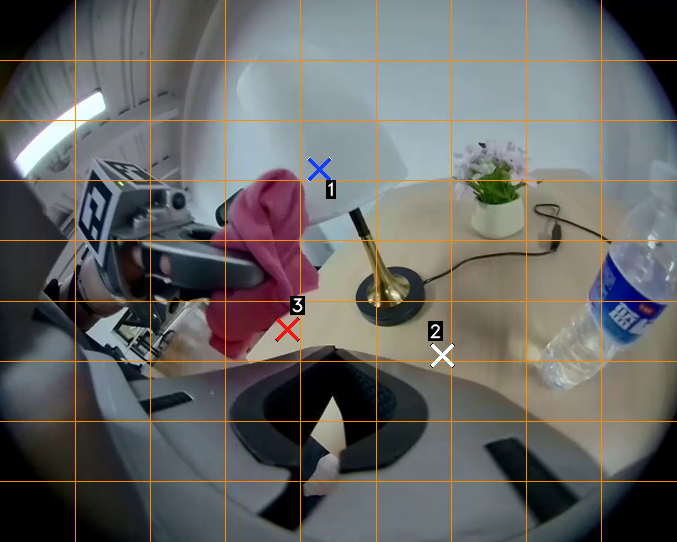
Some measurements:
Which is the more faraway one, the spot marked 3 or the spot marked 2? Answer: The spot marked 3.
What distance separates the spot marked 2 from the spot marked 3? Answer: Around 31.7cm.
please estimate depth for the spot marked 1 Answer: Around 11.9cm.
